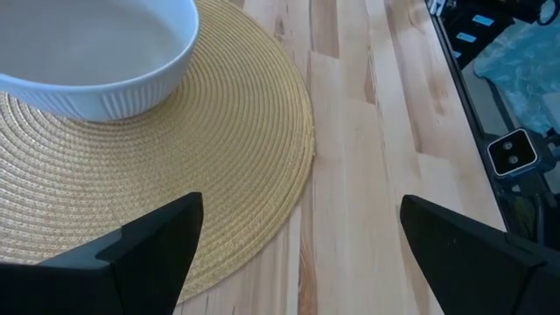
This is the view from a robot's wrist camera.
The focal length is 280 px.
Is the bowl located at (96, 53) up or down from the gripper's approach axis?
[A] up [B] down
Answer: A
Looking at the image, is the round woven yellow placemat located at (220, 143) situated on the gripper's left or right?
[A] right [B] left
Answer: B
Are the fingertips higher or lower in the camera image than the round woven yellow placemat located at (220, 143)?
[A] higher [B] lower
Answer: B
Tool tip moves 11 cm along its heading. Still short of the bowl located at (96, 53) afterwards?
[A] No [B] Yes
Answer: B
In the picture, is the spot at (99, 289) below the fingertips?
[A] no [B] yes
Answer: B
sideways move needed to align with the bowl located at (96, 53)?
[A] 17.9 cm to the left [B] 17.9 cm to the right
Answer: A
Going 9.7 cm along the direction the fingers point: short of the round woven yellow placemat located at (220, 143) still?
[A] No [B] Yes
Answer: B
